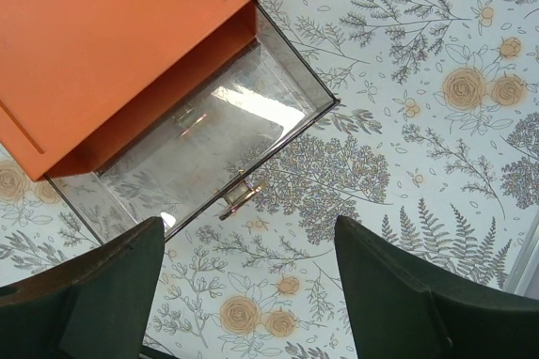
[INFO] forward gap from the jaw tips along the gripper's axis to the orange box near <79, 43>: 4.1 inches.
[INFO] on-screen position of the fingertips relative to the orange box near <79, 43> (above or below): Below.
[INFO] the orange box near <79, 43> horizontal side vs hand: Left.
